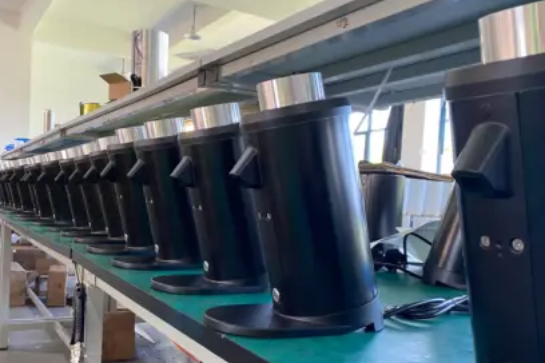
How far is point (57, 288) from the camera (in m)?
3.979
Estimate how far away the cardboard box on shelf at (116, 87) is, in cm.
266.4
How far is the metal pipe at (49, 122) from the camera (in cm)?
457.4
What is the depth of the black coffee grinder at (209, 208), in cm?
84.4
